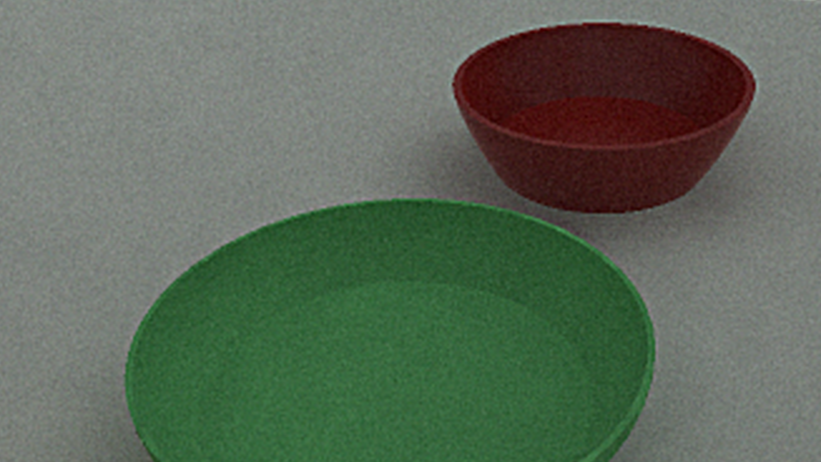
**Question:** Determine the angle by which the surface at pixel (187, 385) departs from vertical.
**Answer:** approximately 47°

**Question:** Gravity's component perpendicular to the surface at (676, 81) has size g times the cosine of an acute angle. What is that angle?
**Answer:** approximately 65°

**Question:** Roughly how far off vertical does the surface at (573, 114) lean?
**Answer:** approximately 90°

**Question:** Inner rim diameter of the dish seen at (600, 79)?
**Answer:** approximately 0.098 meters

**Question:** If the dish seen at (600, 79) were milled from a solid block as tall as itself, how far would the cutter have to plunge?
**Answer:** approximately 0.025 meters

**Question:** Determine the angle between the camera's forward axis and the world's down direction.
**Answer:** approximately 58°

